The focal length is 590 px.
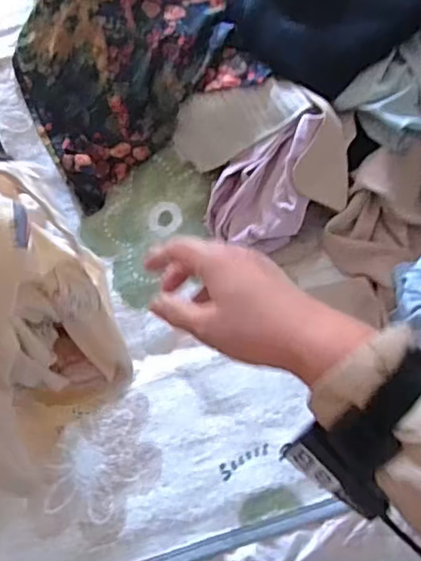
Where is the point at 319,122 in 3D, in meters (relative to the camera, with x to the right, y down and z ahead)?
(0.155, -0.223, 0.878)

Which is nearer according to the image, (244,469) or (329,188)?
(244,469)

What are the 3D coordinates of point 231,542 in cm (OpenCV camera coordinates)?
(3.0, 37.3, 81.7)

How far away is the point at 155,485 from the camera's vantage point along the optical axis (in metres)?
0.829

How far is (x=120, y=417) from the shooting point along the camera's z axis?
866 millimetres

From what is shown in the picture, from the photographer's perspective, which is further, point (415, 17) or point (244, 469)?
point (415, 17)

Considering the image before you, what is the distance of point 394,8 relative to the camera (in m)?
0.926

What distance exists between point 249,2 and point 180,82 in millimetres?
153

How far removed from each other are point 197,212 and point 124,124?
180mm

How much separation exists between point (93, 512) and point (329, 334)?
608mm

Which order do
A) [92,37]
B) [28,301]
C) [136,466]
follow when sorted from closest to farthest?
[28,301] < [136,466] < [92,37]

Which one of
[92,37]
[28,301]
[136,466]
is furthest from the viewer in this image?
[92,37]

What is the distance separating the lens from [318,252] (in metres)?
0.950

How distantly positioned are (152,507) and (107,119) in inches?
23.59

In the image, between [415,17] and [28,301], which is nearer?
[28,301]

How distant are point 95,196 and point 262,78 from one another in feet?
1.008

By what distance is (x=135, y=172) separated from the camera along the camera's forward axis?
0.988 metres

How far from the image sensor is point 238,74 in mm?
913

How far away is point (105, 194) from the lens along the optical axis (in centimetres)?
95.5

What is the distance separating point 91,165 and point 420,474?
76.6 cm

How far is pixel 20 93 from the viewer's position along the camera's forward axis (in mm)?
1008

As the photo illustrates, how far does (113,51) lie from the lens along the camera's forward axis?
3.085 feet

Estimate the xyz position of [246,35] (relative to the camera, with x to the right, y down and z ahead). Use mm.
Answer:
(52, -356, 909)
